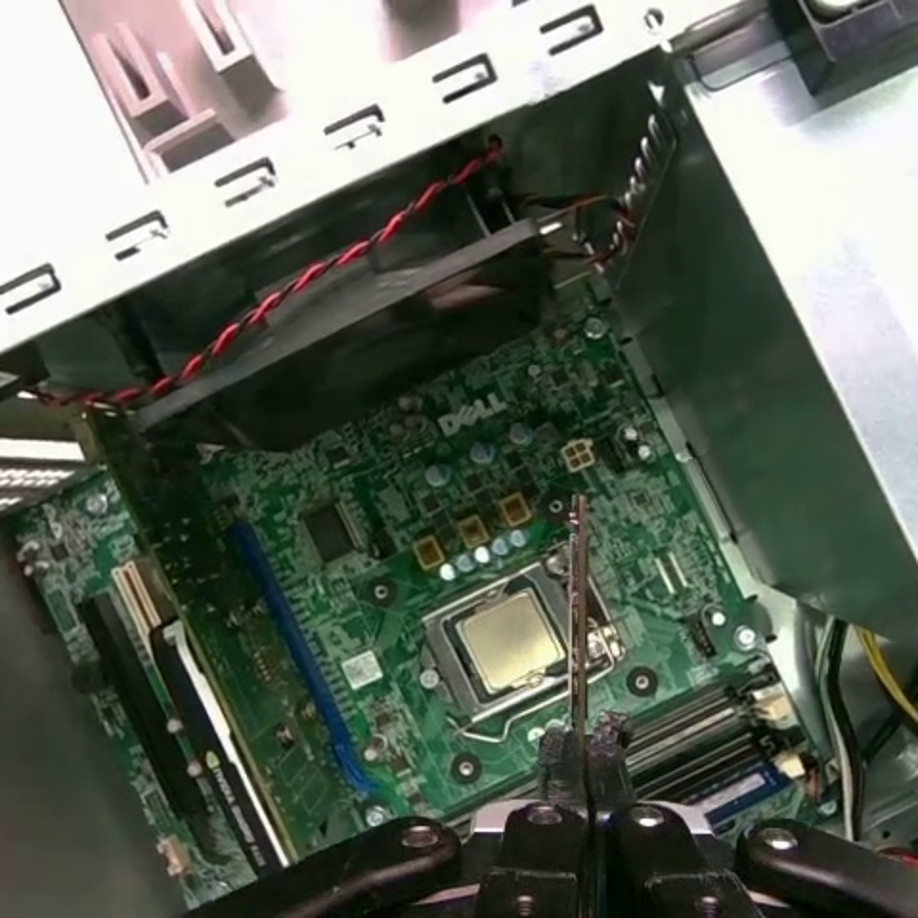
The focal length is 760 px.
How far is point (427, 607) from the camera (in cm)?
28.9
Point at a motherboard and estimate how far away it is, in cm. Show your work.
Location: (316, 635)
Endpoints: (99, 714), (716, 540)
Size in pixels = sqrt((716 - 99)**2 + (714 - 540)**2) = 641 px
Actual size ~ 24.7 cm
Distance = focal length * actual size / size in pixels = 760 * 24.7 / 641 = 29.3 cm
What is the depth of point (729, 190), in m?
0.156
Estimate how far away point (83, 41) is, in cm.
30.2
